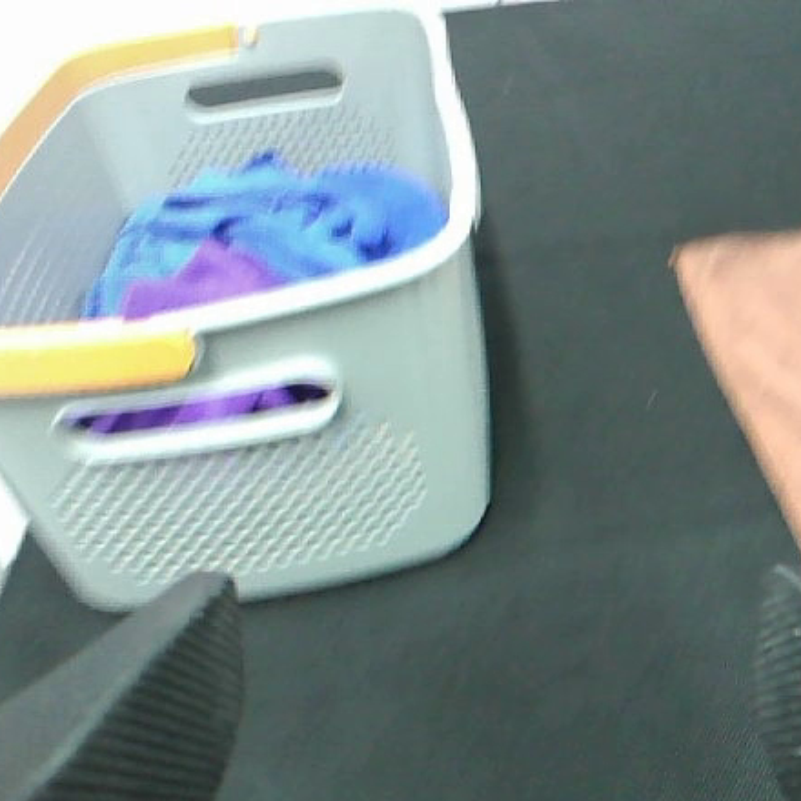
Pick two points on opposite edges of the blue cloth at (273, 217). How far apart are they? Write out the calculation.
Actual size ≈ 21.9 cm
Endpoints: (113, 248), (426, 189)
Size in the image = √((426 − 113)² + (248 − 189)²) = 319 px
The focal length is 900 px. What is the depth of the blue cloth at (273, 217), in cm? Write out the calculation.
Depth = focal length × actual size ÷ size in the image = 900 × 21.9 ÷ 319 = 61.8 cm
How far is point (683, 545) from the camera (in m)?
0.484
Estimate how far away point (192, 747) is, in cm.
10.2
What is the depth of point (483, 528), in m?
0.506
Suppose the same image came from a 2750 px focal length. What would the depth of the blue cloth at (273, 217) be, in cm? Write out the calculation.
Depth = focal length × actual size ÷ size in the image = 2750 × 21.9 ÷ 319 = 188.8 cm
